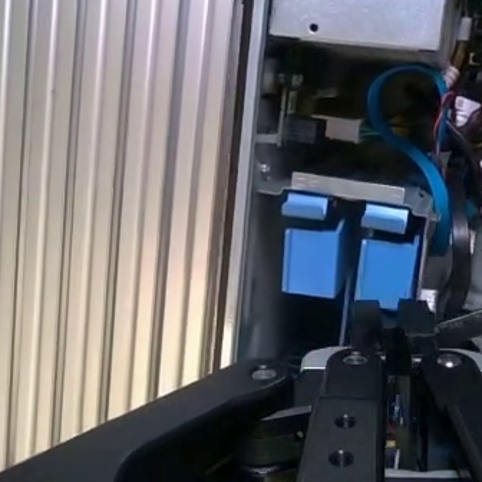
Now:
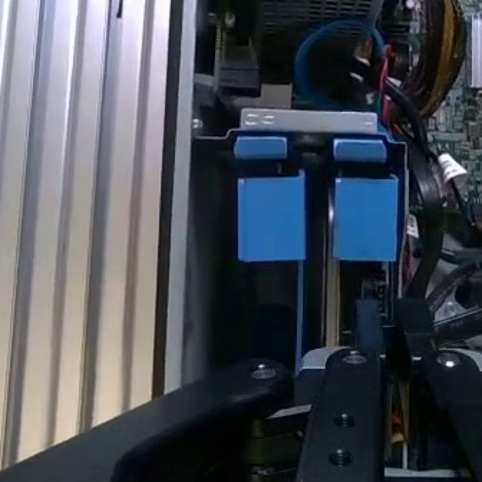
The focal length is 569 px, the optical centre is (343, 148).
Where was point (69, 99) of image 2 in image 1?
[199, 78]
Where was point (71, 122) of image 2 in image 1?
[200, 98]
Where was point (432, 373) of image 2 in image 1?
on the gripper
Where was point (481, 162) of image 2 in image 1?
out of view
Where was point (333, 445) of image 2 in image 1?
on the gripper
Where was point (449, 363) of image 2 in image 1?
on the gripper
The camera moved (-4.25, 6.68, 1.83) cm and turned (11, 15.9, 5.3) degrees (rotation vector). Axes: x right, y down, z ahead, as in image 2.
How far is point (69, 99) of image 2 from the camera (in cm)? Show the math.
Match in image 1: (199, 78)
Lens distortion: small
With the camera's turn undone = (199, 78) rotated by (-11, -15.9, -5.3) degrees = (12, 210)
Parallax in y = 210 - 99 = 111 px
Pixels from centre = 210 - 148 = 62 px
Depth = (focal length * move down - pixels from centre * move ahead) / parallax = (569 * 6.68 - 62 * 1.83) / 111 = (3800.92 - 113.46) / 111 = 3687.46 / 111 = 33.2 cm
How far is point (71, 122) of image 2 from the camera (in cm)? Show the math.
Match in image 1: (200, 98)
Lens distortion: small
With the camera's turn undone = (200, 98) rotated by (-11, -15.9, -5.3) degrees = (14, 232)
Parallax in y = 232 - 122 = 110 px
Pixels from centre = 232 - 148 = 84 px
Depth = (focal length * move down - pixels from centre * move ahead) / parallax = (569 * 6.68 - 84 * 1.83) / 110 = (3800.92 - 153.72) / 110 = 3647.2 / 110 = 33.2 cm
